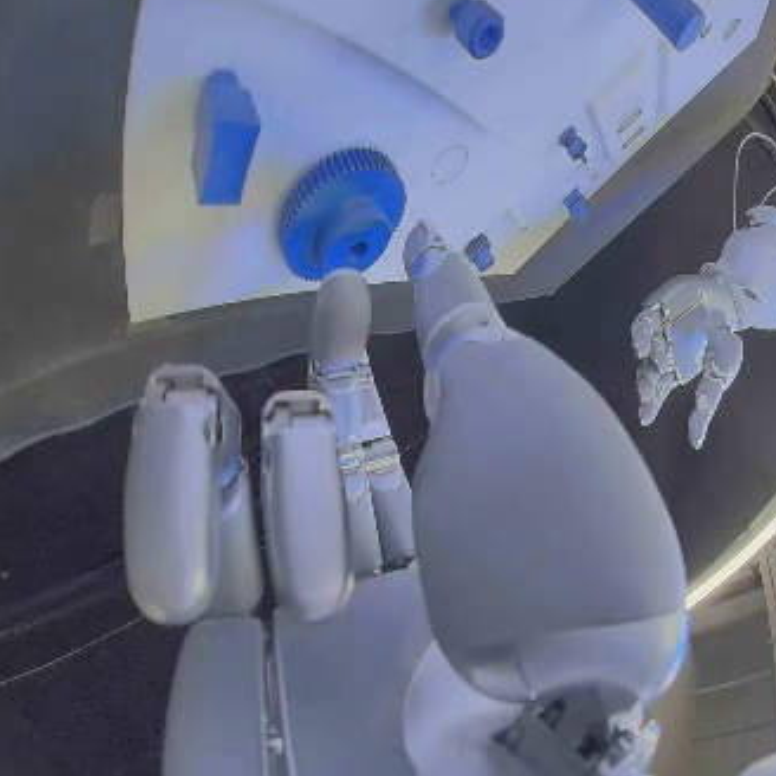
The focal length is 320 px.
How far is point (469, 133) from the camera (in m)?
0.14
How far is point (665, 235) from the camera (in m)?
0.60
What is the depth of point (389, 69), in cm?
9.0
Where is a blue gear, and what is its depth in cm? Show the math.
Position in the image: (348, 207)
Edge pixels: (291, 267), (391, 166)
Apparent span = sqrt((391 - 291)**2 + (267 - 166)**2) = 142 px
Physical span ~ 5.5 cm
Depth = focal length * physical span / apparent span = 320 * 5.5 / 142 = 12.4 cm
